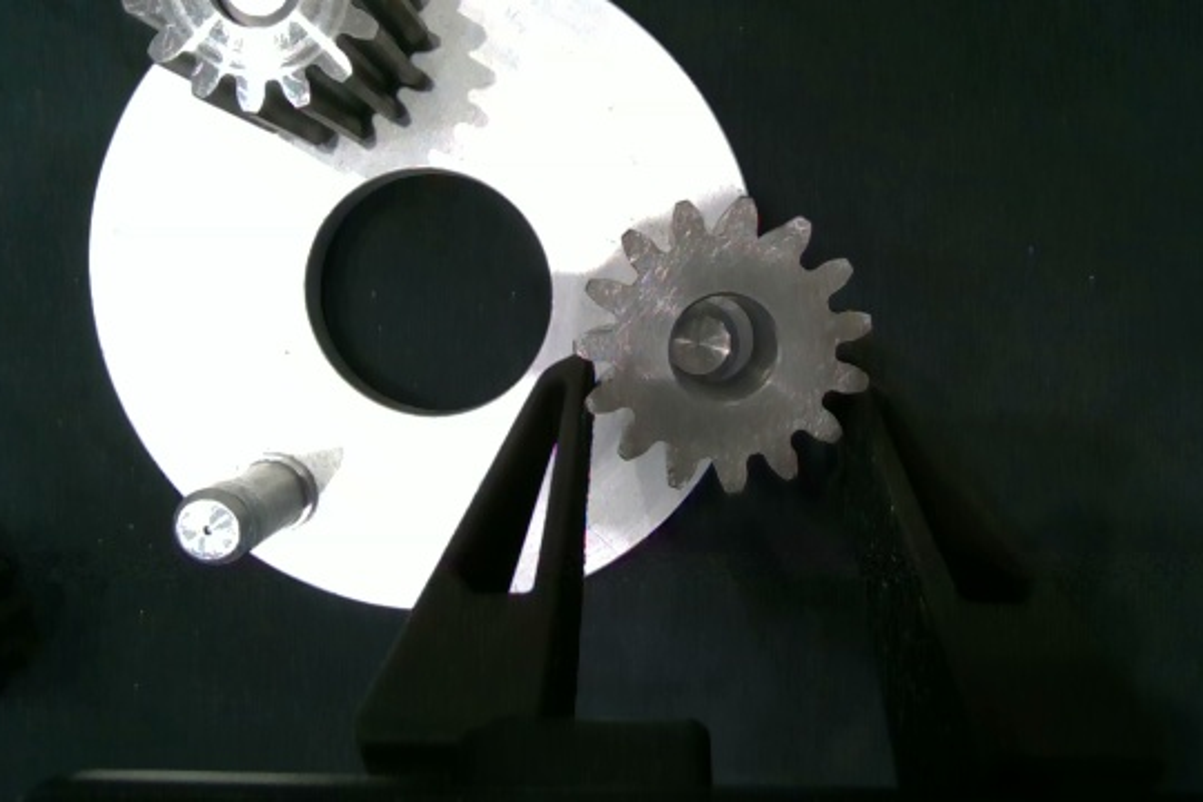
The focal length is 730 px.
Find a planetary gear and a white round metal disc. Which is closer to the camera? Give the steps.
Planetary gear: pixel (711, 355), depth ≈ 11.1 cm
White round metal disc: pixel (564, 114), depth ≈ 14.2 cm
Depths: 11.1 < 14.2
Answer: planetary gear
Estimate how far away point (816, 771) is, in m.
0.17
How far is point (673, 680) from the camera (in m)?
0.17
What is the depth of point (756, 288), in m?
0.10
